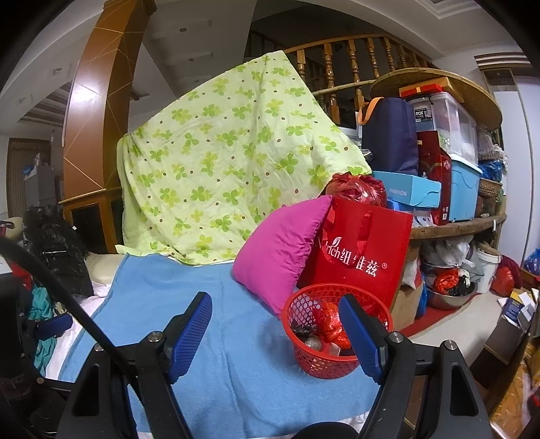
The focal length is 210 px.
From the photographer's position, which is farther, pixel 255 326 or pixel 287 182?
pixel 287 182

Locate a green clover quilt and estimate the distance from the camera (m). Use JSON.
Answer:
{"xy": [219, 162], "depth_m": 1.168}

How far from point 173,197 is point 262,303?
0.865 meters

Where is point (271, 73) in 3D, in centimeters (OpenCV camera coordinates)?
(-1.5, -107.3, 103.1)

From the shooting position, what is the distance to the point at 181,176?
112.8 centimetres

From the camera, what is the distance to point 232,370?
395mm

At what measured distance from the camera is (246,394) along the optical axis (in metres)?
0.339

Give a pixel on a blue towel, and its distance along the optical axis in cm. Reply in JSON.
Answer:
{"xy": [209, 354], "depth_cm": 43.7}

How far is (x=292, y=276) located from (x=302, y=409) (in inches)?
14.66

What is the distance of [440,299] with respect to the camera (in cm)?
99.2

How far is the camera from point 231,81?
1.066 m

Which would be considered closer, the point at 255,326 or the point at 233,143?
the point at 255,326

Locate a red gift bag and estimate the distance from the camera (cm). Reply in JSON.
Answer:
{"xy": [361, 256], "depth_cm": 50.5}

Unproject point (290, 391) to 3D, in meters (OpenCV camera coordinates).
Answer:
(0.035, 0.320, 0.349)

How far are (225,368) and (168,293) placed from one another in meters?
0.438

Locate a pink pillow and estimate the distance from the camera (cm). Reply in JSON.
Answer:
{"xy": [279, 250], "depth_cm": 62.2}

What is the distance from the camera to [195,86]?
3.154 m

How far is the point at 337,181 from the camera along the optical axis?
2.263 feet

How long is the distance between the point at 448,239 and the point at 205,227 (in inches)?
57.38

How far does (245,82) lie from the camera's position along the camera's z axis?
3.559ft

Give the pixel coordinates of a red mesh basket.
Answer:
[311,358]

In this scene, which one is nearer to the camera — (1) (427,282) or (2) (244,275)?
(2) (244,275)
